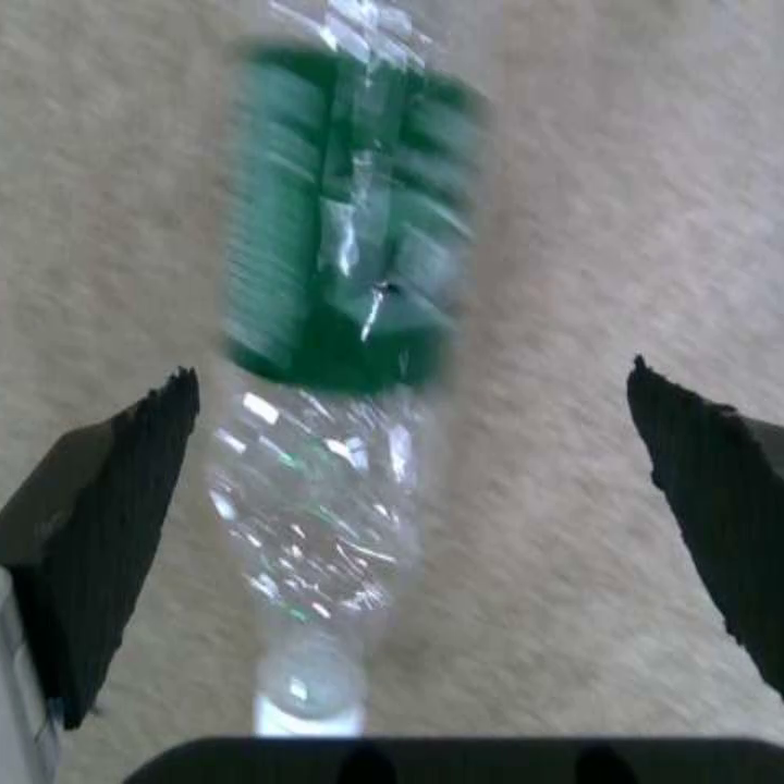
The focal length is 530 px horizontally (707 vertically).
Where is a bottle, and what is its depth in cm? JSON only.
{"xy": [348, 243], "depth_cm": 16.8}
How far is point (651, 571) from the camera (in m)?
0.171
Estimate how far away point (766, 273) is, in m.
0.154
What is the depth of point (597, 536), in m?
0.171
